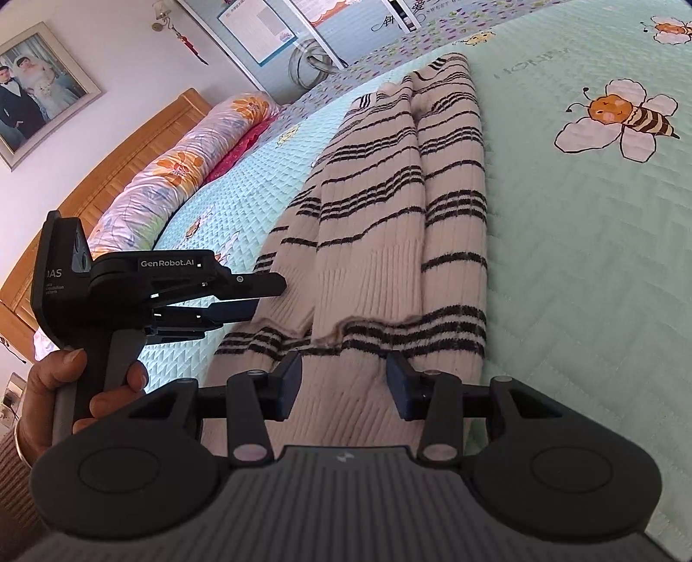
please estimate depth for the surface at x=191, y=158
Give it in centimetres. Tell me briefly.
From the viewpoint of this photo, the surface at x=191, y=158 is 113.4 cm away.

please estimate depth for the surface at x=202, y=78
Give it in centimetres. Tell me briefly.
From the viewpoint of this photo, the surface at x=202, y=78 is 186.1 cm away.

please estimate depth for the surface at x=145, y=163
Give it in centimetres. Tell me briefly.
From the viewpoint of this photo, the surface at x=145, y=163 is 136.7 cm away.

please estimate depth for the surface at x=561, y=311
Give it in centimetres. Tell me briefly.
From the viewpoint of this photo, the surface at x=561, y=311 is 12.9 cm away.

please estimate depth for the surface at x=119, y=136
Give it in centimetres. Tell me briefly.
From the viewpoint of this photo, the surface at x=119, y=136 is 136.1 cm away.

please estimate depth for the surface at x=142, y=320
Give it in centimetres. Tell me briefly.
From the viewpoint of this photo, the surface at x=142, y=320 is 18.8 cm away.

